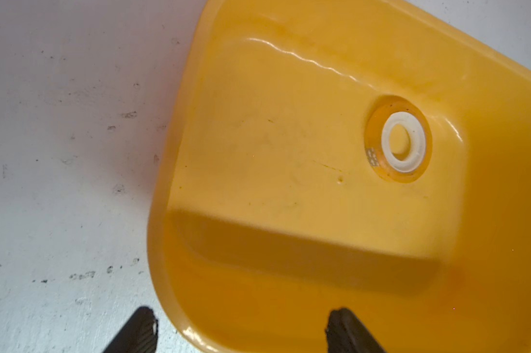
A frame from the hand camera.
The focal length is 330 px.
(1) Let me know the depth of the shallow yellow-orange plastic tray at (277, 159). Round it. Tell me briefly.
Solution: 0.21 metres.
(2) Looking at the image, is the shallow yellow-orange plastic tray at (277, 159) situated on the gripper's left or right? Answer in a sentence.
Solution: The answer is right.
